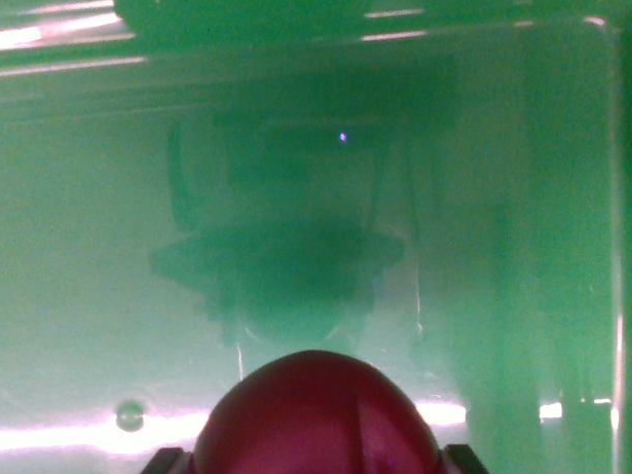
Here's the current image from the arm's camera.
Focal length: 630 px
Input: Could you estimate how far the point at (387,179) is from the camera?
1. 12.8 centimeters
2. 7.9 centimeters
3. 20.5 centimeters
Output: 3. 20.5 centimeters
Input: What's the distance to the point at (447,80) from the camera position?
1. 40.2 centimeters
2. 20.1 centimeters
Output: 2. 20.1 centimeters
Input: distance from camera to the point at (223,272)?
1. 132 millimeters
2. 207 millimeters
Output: 2. 207 millimeters
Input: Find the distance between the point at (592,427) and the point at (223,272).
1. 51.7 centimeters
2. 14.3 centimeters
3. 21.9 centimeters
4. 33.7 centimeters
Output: 2. 14.3 centimeters
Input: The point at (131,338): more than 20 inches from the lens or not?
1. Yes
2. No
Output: 2. No
